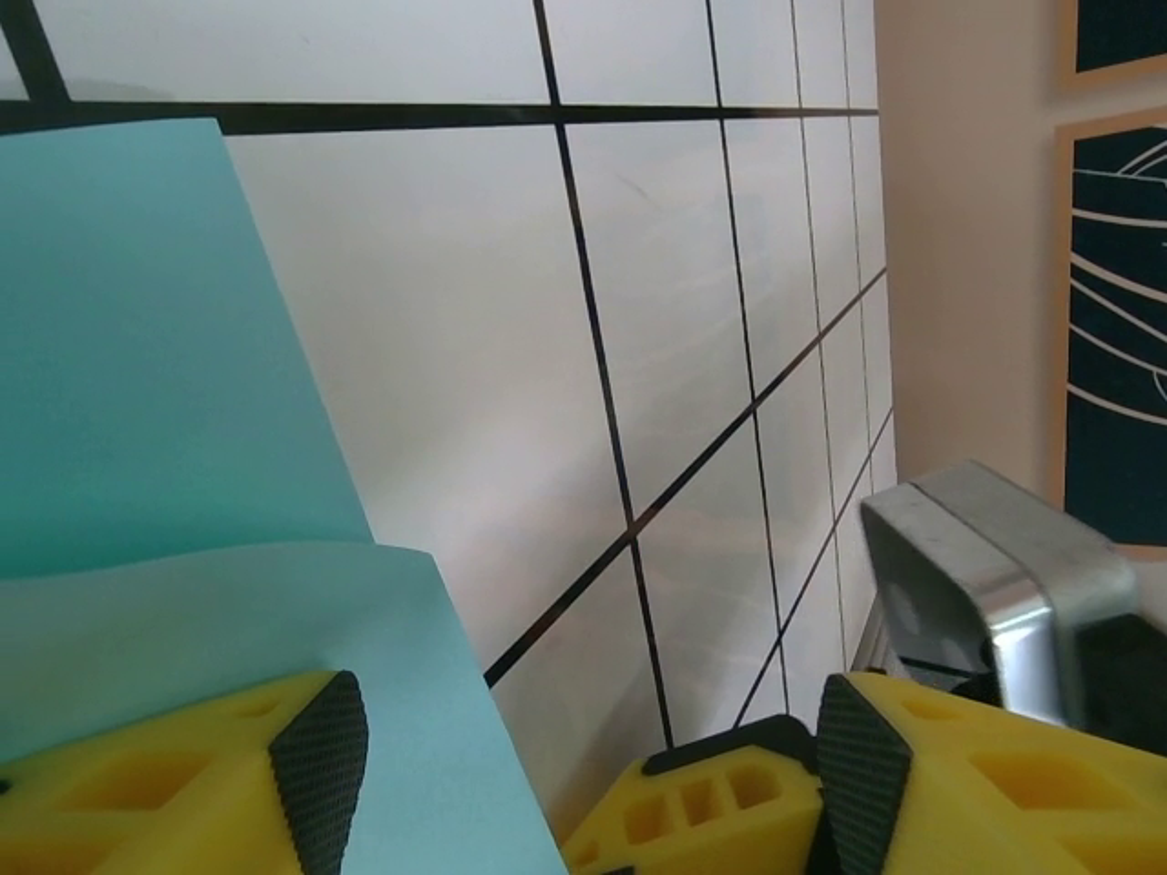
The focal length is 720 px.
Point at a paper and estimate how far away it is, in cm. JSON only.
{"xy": [165, 420], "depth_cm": 8.1}
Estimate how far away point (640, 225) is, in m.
0.187
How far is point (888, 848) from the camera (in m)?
0.075
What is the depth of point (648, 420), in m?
0.193
